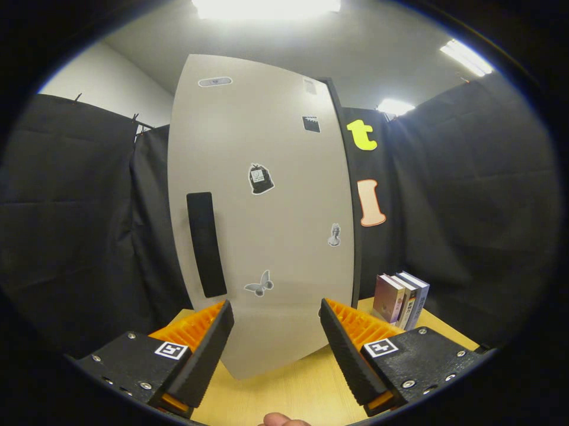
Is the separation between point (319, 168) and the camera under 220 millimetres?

No.

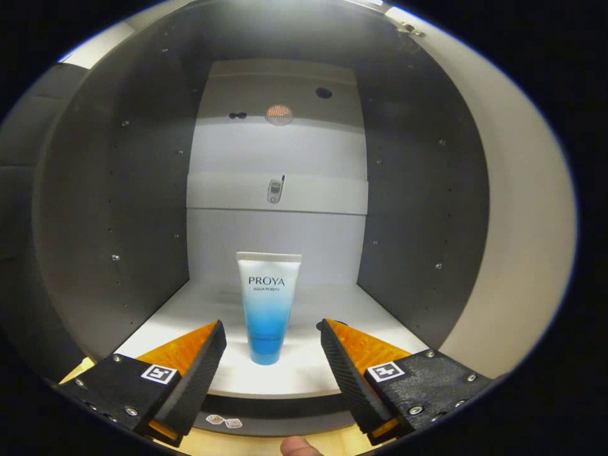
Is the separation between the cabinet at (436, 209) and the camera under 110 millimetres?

No.

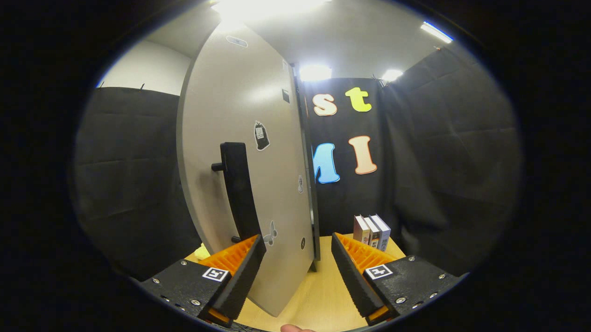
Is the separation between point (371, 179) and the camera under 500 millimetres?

No.

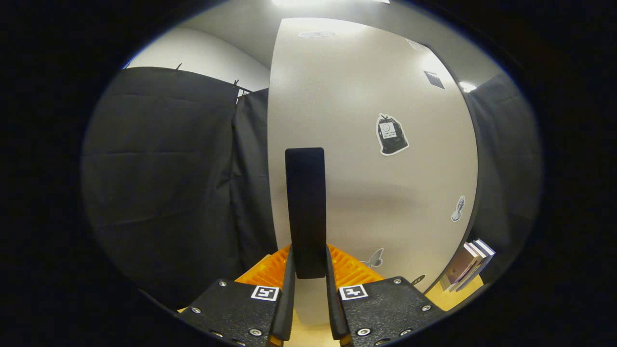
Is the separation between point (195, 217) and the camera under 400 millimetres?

No.

